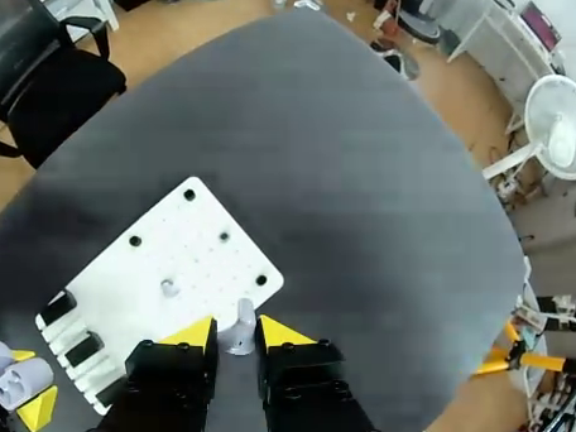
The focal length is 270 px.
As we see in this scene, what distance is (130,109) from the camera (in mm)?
304

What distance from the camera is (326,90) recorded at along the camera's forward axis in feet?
1.164

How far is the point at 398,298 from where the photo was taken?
0.996 feet

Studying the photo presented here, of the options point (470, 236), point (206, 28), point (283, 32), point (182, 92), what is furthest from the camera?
point (206, 28)

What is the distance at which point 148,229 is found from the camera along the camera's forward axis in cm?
26.8

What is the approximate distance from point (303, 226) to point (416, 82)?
1.741m

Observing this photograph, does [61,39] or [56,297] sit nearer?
[56,297]

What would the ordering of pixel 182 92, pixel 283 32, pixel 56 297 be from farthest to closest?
pixel 283 32
pixel 182 92
pixel 56 297

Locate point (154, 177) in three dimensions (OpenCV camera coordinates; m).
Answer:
(-0.157, -0.047, 0.289)

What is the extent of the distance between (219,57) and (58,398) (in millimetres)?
556

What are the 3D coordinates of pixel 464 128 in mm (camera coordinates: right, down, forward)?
(1269, -612, 1519)

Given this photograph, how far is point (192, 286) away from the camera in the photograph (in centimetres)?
26.4

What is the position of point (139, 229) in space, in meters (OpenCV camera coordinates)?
(-0.165, 0.014, 0.266)

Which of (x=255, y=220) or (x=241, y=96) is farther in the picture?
(x=241, y=96)

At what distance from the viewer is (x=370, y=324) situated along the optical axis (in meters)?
0.292

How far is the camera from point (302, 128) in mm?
333

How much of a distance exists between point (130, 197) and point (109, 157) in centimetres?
7.0

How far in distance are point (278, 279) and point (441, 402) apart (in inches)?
13.03

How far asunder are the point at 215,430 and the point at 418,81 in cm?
200.1

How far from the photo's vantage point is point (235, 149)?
31.2 centimetres

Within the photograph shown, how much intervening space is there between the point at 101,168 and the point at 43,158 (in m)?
0.654

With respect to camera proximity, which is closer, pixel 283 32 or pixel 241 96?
pixel 241 96

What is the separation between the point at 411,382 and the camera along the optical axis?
11.15 inches
